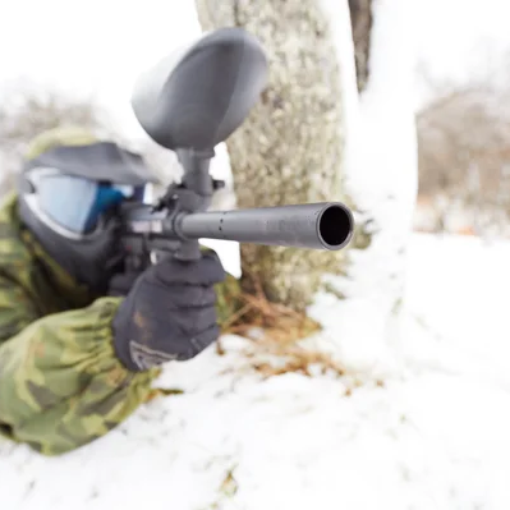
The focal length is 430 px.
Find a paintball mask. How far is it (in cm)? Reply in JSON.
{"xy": [79, 200], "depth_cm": 65.7}
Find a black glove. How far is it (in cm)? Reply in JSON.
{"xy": [169, 313], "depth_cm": 49.4}
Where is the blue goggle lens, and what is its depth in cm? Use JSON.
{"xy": [79, 200], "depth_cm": 65.7}
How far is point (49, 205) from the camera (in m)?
0.66
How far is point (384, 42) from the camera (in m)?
0.68
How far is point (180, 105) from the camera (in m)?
0.43
